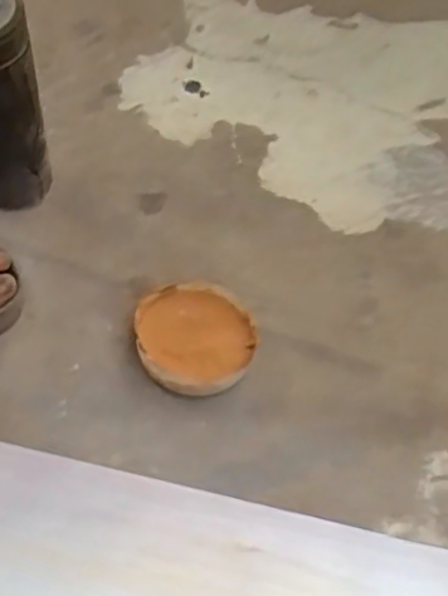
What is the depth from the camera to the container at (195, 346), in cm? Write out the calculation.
Opposite edges: (134, 339), (258, 339)
Actual size across the line of sight ≈ 10.3 cm
Size in pixels = 258 - 134 = 124 px
Focal length ≈ 720 px
Depth = focal length × actual size / size in pixels = 720 × 10.3 / 124 = 59.8 cm
